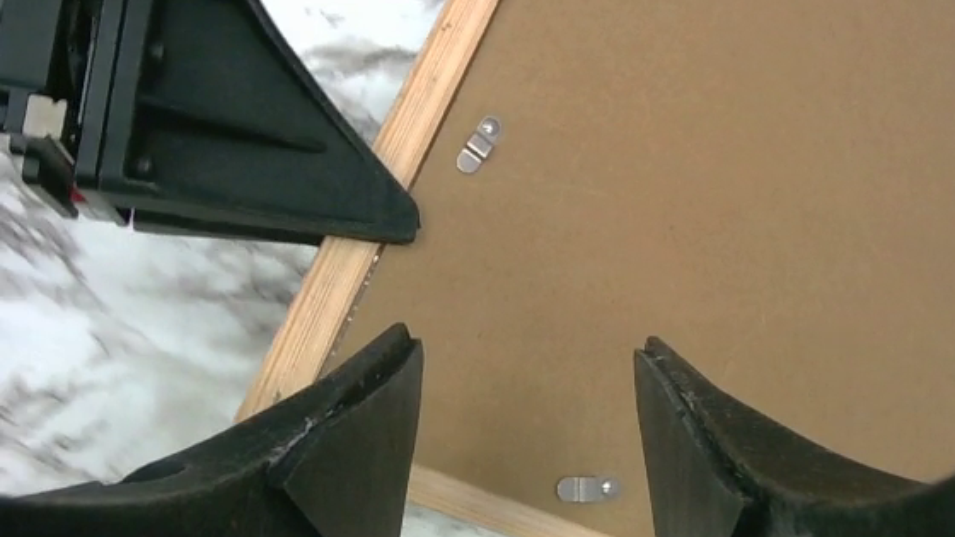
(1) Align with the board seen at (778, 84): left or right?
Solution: Right.
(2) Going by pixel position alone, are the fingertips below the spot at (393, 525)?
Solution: No.
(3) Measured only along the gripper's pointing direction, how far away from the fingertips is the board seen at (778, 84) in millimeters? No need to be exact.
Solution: 165mm.
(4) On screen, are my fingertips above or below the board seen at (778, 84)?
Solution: Below.
